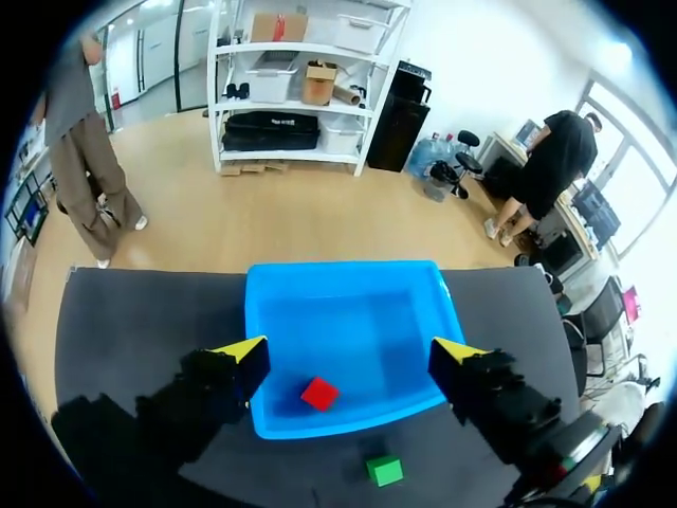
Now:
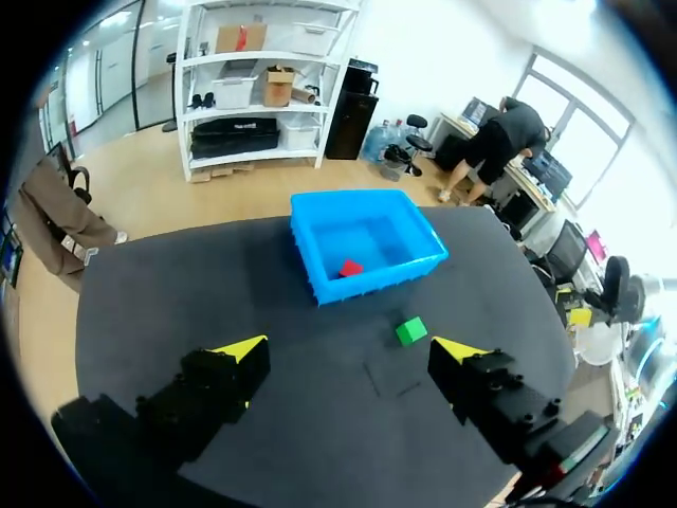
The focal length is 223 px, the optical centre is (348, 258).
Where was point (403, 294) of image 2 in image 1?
hidden
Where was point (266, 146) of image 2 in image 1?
[303, 146]
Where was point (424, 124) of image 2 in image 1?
[476, 142]
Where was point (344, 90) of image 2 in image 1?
[392, 94]
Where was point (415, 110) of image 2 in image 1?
[468, 125]
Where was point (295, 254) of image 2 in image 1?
hidden
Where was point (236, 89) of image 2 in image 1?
[272, 82]
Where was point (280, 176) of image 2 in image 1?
[315, 180]
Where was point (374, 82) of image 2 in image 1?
[427, 89]
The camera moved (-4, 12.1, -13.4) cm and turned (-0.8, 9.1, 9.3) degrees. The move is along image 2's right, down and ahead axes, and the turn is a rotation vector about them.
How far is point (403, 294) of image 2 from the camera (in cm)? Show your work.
Same point in image 1: hidden, so can't triangulate
Estimated depth: about 36.3 cm
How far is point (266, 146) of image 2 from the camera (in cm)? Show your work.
Same point in image 1: (303, 146)
Lens distortion: too large to triangulate
Estimated depth: about 148.0 cm
